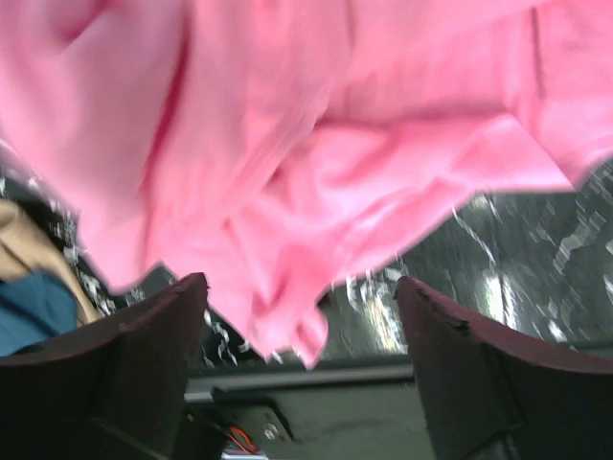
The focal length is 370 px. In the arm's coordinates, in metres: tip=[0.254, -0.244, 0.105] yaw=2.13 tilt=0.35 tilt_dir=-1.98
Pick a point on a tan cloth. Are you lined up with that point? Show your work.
Tan cloth: at (26, 249)
Spot straight below the gripper: (334, 189)
Error right in the image: about -0.262 m
Error up in the image: about -0.089 m
Image right, in the arm's axes = (cos(yaw), sin(yaw)) = (cos(2.13), sin(2.13)) = (-0.531, 0.848)
Image up, in the arm's axes = (-sin(yaw), cos(yaw)) = (-0.848, -0.531)
Move = error right * image right + error up * image up = -0.262 * (-0.531, 0.848) + (-0.089) * (-0.848, -0.531) = (0.215, -0.175) m
Target = tip + move = (0.254, -0.244) + (0.215, -0.175) = (0.469, -0.419) m
Length of the move = sqrt(0.215^2 + (-0.175)^2) = 0.277 m
Lined up (within 0.02 m)? 0.277 >= 0.02, so no
